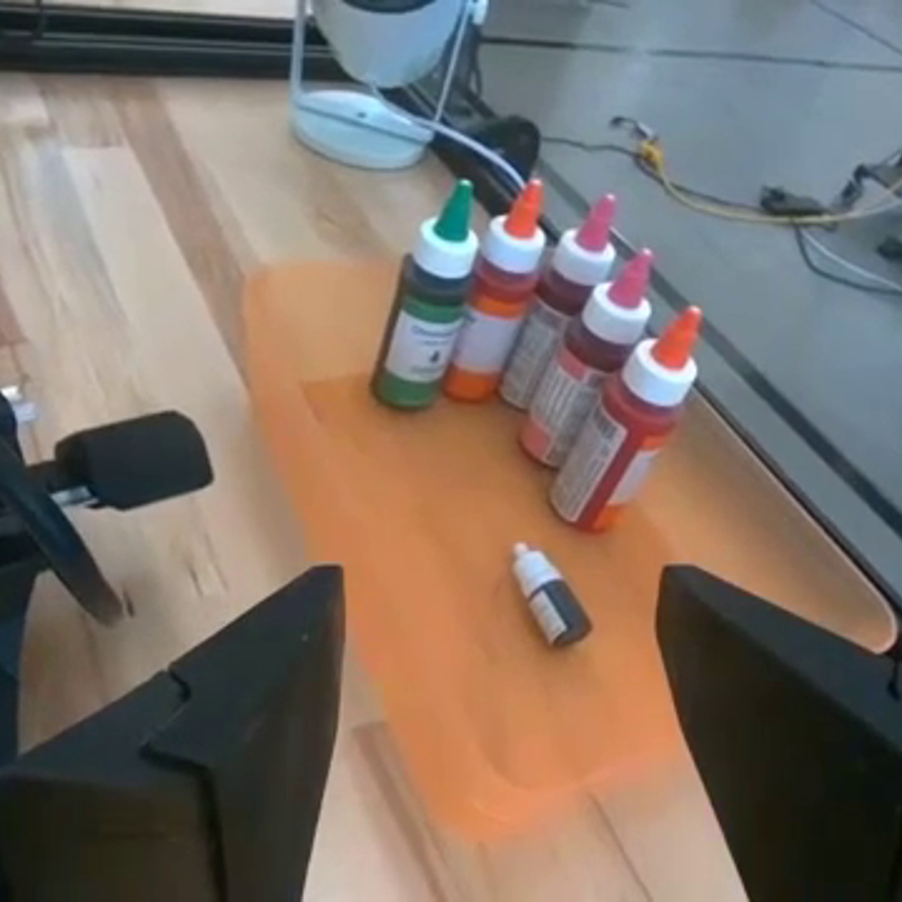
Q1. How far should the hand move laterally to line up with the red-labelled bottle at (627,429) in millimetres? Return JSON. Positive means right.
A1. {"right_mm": 74}

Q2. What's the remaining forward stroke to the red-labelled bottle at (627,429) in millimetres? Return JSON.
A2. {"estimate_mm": 231}

